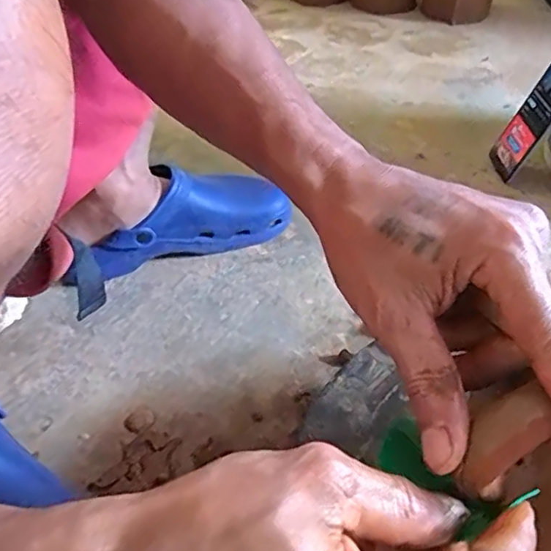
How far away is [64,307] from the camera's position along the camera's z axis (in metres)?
0.62

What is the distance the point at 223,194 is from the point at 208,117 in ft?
1.03

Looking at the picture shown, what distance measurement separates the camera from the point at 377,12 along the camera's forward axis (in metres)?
1.19

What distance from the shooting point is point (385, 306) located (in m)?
0.23

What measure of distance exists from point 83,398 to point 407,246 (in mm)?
401

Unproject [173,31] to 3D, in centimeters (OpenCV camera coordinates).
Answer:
(-5.6, -13.6, 32.7)

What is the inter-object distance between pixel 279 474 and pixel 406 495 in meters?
0.05

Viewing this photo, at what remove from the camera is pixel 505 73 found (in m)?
0.97

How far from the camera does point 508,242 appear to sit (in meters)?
0.21

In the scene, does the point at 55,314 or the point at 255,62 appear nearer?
the point at 255,62

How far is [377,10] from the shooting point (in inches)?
46.66

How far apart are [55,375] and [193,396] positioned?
5.18 inches

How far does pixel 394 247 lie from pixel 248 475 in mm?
101

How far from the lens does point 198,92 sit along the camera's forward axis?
0.33 meters

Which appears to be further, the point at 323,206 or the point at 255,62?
the point at 255,62

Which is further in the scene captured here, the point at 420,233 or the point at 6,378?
the point at 6,378

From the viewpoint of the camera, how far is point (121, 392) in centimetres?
54.3

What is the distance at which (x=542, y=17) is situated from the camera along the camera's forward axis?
1.16m

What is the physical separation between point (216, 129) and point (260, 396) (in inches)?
10.85

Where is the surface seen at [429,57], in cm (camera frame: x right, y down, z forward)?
(28.4, -40.3, 104.0)

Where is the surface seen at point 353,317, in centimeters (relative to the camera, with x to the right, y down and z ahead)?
(7.9, 4.2, 58.7)

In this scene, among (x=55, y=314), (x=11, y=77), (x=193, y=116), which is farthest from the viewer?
(x=55, y=314)

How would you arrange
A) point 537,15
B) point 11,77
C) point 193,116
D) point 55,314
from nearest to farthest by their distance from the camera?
point 11,77 < point 193,116 < point 55,314 < point 537,15
